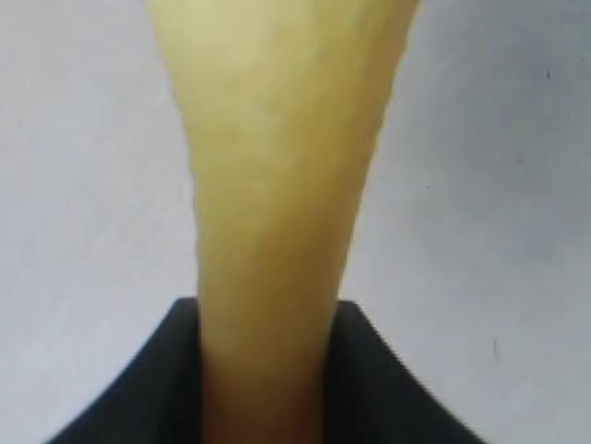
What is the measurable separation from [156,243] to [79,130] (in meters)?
0.047

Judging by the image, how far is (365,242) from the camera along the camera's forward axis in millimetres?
231

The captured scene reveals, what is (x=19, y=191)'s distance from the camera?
0.241m

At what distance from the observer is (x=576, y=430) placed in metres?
0.233

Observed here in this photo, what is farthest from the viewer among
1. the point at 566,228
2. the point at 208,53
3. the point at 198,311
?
the point at 566,228

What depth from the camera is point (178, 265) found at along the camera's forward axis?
0.783 ft

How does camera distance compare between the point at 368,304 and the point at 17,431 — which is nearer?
the point at 368,304

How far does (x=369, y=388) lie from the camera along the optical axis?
0.295ft

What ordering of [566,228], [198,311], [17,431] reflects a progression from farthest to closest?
1. [17,431]
2. [566,228]
3. [198,311]

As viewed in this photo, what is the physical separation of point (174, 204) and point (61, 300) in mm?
54

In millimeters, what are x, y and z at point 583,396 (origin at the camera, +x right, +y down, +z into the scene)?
(90, 54, 231)

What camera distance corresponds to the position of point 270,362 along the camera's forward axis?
101mm

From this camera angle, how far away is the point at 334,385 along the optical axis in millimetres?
104

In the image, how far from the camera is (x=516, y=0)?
214 millimetres

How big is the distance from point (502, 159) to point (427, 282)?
46mm

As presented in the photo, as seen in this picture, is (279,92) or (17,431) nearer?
(279,92)

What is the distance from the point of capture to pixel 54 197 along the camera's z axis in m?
0.240

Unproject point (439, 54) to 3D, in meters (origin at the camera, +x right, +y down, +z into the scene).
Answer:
(0.045, -0.053, 0.219)

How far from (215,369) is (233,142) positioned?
0.035 meters

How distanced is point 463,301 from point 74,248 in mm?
133

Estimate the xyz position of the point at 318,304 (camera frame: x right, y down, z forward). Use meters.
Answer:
(0.003, 0.012, 0.102)
